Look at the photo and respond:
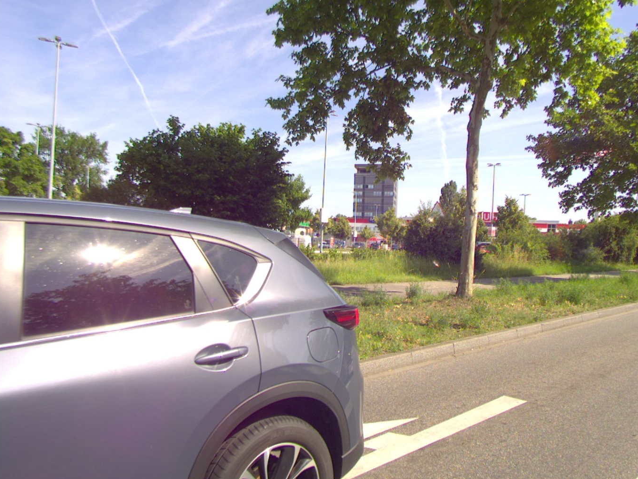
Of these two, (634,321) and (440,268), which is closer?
(634,321)

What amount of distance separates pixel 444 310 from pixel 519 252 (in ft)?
65.4

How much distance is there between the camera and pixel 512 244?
94.0 ft

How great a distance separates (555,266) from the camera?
28.9m

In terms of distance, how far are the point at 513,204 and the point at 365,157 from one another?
111 feet

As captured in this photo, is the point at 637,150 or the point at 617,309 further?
the point at 637,150

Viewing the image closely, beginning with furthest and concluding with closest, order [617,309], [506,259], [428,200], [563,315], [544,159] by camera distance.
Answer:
1. [506,259]
2. [428,200]
3. [544,159]
4. [617,309]
5. [563,315]

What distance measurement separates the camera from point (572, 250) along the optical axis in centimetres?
3199

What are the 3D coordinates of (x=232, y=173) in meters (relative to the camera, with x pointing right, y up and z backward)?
(-2.62, 1.90, -14.23)

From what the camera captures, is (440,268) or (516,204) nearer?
(440,268)

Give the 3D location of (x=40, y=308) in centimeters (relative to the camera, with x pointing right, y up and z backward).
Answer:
(-169, -41, -282)

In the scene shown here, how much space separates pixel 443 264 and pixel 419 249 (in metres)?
1.57

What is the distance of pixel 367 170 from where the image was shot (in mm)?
14286

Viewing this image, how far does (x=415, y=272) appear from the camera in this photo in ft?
69.3

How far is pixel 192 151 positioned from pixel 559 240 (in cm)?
2709

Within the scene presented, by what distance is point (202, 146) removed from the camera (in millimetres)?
13239

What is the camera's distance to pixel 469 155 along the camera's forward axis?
10.8m

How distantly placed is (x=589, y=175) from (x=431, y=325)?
59.5 feet

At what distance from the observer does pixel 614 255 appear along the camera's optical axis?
3770 centimetres

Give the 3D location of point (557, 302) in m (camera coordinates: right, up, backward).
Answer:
(6.02, -1.52, -11.87)

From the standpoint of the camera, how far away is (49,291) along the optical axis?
1730mm

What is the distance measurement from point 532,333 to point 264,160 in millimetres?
8744

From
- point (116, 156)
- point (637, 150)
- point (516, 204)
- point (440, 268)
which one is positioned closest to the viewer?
point (116, 156)
